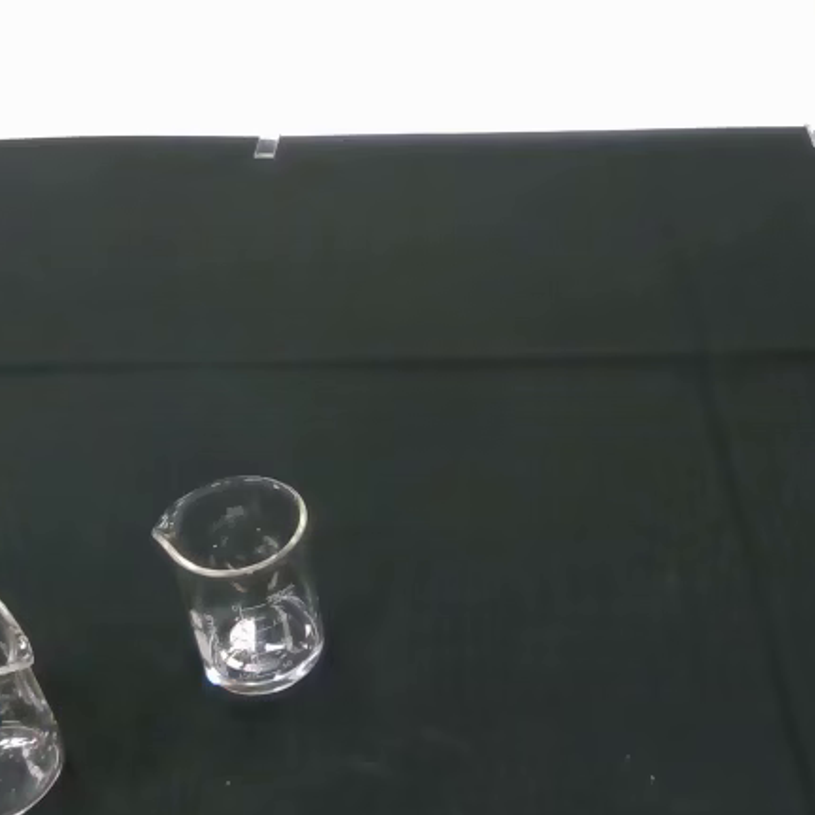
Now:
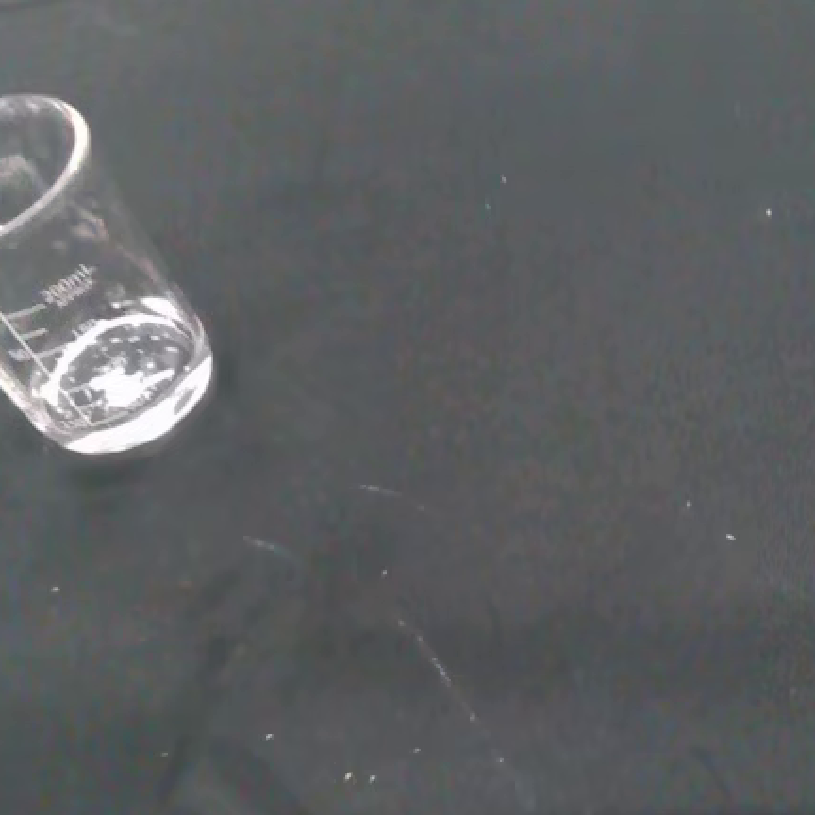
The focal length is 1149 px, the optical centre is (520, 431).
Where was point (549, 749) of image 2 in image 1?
out of view
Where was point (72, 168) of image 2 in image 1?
[299, 531]
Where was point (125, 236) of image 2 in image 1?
[305, 566]
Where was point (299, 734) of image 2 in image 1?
out of view
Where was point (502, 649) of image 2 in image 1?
out of view
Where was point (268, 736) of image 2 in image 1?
out of view
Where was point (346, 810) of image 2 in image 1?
out of view
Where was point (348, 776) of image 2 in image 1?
out of view
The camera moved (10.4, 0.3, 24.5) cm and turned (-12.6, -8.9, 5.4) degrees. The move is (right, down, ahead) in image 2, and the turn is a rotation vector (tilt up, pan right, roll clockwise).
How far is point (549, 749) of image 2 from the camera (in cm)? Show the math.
Same point in image 1: out of view, so can't triangulate
Depth by eye ≈ 29.8 cm
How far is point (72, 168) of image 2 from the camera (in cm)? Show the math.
Same point in image 1: (299, 531)
Lens distortion: small
Without the rotation = (299, 531) rotated by (12.6, 8.9, -5.4) degrees = (478, 289)
Parallax in x = 478 - 72 = 406 px
Pixels from centre = 478 - 520 = -42 px
Depth = (focal length * move right - pixels from centre * move ahead) / parallax = (1149 * 10.4 - (-42) * 24.5) / 406 = (11949.6 - (-1029)) / 406 = 12978.6 / 406 = 32.0 cm
